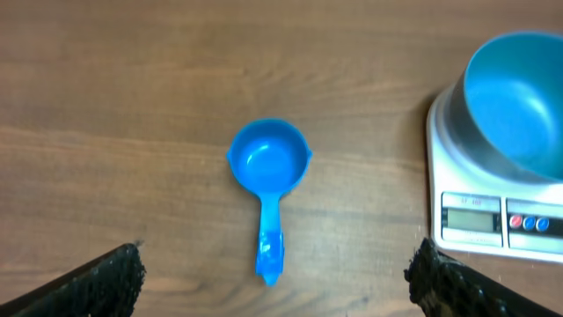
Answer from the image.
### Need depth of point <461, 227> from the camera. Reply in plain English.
That's 12.5 inches.

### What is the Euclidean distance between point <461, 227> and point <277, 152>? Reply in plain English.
That's roughly 8.9 inches.

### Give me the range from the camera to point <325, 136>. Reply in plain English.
I'd say 14.6 inches.

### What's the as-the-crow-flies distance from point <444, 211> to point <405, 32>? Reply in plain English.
Roughly 10.8 inches.

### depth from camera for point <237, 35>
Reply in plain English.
The camera is 16.8 inches from point <237, 35>.

